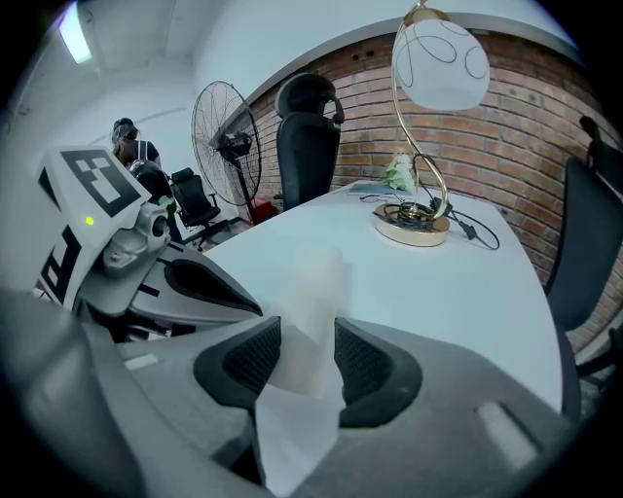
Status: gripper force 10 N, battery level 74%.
distance point <418, 128> and the point at <311, 297>
In cm, please. No need to be exact. Just the number.
Answer:
73
Point <302, 195> and point <291, 367>: which one is nearer to the camera?
Answer:
point <291, 367>
Tell me how far into the scene the point at <311, 297> sits, measured from the camera. In cm, please. No need to be exact. Just the number.
Answer:
16
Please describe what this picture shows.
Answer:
A gripper holds a pale object in front of a white table with a lamp on it, with office chairs, a standing fan and a brick wall in the background.
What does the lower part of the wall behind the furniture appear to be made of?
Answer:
Reddish-brown brick.
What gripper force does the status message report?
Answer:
The reported gripper force is 10 N.
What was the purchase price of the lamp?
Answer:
The photo cannot show that.
